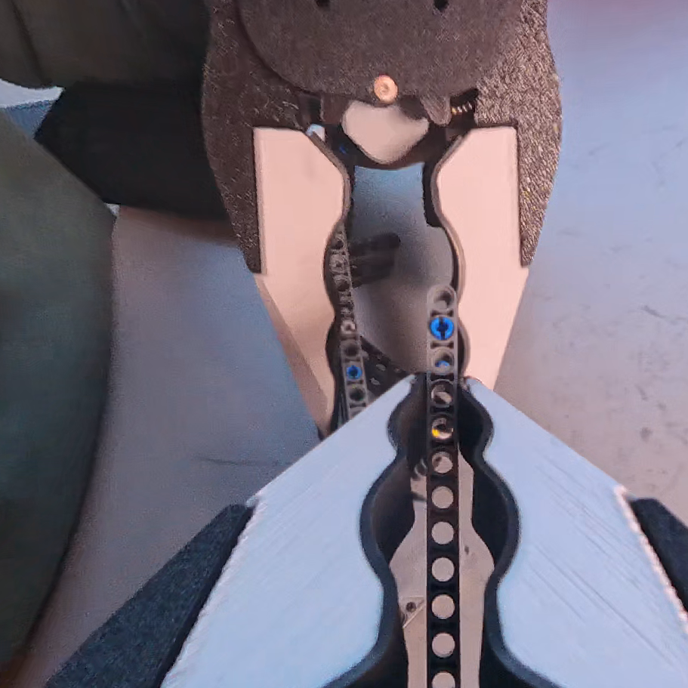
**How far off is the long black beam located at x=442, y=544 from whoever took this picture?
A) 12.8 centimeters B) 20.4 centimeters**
A

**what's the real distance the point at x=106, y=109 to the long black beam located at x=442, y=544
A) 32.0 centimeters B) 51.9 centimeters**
A

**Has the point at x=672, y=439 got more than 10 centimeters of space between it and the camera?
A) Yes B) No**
A

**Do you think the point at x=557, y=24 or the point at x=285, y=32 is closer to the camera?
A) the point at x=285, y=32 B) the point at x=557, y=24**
A

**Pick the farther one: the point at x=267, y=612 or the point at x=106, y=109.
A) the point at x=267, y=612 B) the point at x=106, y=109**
B

